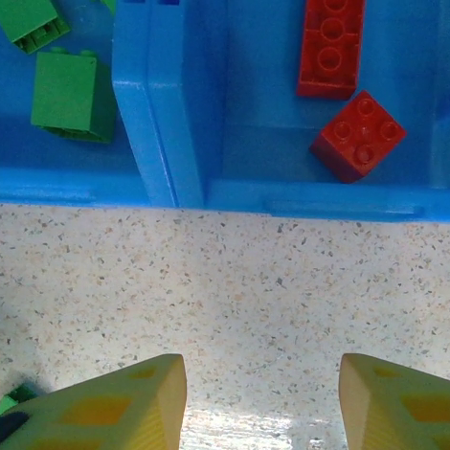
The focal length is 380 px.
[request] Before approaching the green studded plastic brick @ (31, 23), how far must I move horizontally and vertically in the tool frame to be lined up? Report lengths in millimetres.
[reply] The alignment correction needed for the green studded plastic brick @ (31, 23) in gripper coordinates is 130 millimetres to the left and 86 millimetres up.
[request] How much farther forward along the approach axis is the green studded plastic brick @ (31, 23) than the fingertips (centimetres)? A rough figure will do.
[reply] 17 centimetres more.
